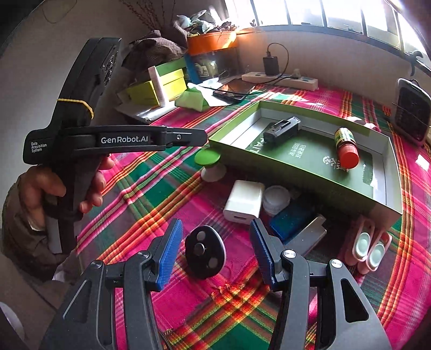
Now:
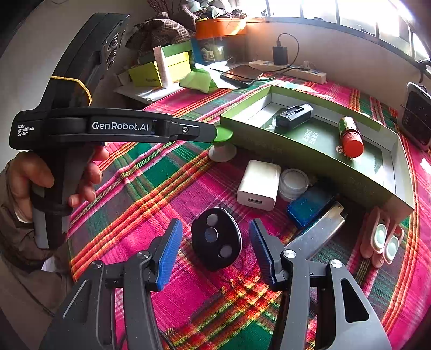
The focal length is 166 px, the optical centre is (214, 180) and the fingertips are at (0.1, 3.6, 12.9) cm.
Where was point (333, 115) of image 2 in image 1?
[322, 125]
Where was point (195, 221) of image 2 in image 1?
[188, 237]
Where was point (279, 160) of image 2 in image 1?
[264, 177]
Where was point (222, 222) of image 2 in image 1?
[209, 238]
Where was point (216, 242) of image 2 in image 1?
[203, 256]
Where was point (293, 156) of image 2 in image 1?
[277, 173]
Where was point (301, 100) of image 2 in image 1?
[289, 113]
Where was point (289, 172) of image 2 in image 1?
[271, 189]
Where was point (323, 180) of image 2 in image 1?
[306, 193]
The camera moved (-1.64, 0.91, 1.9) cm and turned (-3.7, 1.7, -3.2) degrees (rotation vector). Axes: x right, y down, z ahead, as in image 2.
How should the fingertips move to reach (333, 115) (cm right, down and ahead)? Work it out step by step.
Same point in image 1: (322, 125)
Lens distortion: too large to triangulate
Depth ~ 19.8 cm
Right of the camera ~ 19.0 cm
Down from the camera ~ -10.4 cm
Offset = (right, down, depth) - fingertips = (19.0, -10.4, 19.8) - (0.1, 3.6, 12.9) = (18.9, -14.0, 6.9) cm
Would closing now pinch that exact spot? no
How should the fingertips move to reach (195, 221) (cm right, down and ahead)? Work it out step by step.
Same point in image 1: (188, 237)
Lens distortion: too large to triangulate
Depth ~ 13.0 cm
Right of the camera = (x - centre x) * depth / focal length = (195 - 214) * 13.0 / 166 = -1.5 cm
Down from the camera = (y - centre y) * depth / focal length = (221 - 180) * 13.0 / 166 = 3.2 cm
Offset = (right, down, depth) - fingertips = (-1.5, 3.2, 13.0) - (0.1, 3.6, 12.9) = (-1.6, -0.4, 0.1) cm
Would closing now pinch that exact spot? yes
